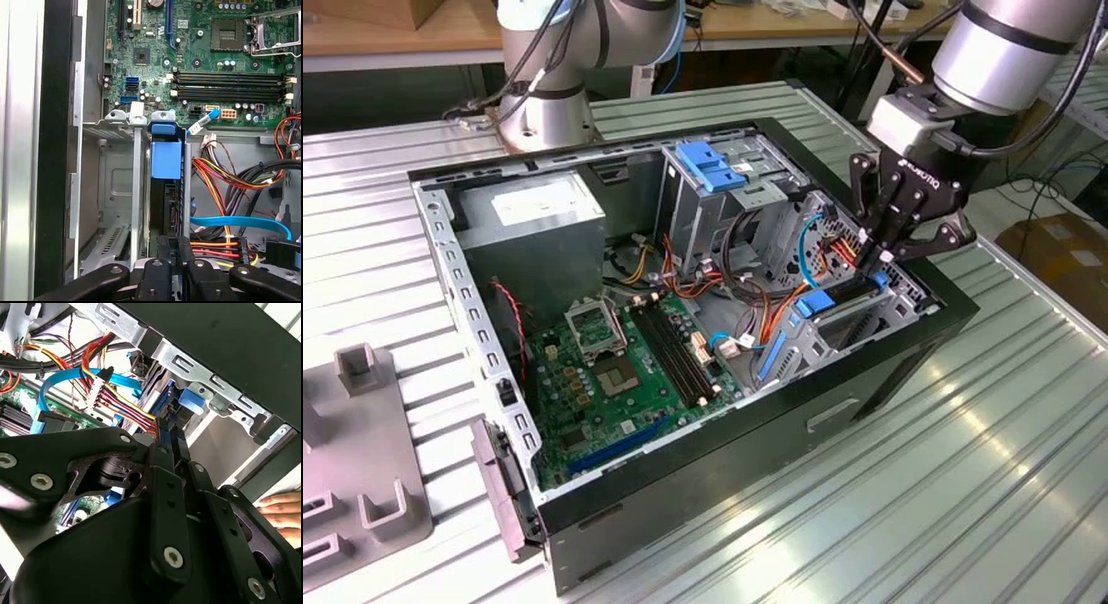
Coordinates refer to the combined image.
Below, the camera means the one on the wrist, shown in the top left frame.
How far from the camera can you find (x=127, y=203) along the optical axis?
332 mm

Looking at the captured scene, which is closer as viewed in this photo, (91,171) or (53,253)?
(53,253)

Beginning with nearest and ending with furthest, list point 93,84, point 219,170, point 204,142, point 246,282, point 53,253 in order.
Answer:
point 246,282, point 53,253, point 219,170, point 93,84, point 204,142

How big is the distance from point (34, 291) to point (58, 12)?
0.609ft

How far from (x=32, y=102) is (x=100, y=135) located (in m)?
0.134

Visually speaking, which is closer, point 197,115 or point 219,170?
point 219,170

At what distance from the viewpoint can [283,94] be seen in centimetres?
29.9

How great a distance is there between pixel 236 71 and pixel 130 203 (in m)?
0.222

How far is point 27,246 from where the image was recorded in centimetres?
34.2

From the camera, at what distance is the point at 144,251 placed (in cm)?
18.2

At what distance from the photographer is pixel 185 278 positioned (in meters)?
0.111

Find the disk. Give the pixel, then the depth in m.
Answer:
[165,160], 0.178 m

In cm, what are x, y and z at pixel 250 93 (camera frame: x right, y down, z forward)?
(12.6, -7.2, 31.1)

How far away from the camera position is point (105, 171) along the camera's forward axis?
33.4 centimetres

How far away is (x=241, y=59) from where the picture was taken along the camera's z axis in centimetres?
32.0

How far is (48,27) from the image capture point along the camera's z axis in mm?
167

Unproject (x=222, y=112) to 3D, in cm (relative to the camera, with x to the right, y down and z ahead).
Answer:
(9.1, -4.8, 31.0)

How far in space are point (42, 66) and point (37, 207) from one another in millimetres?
94
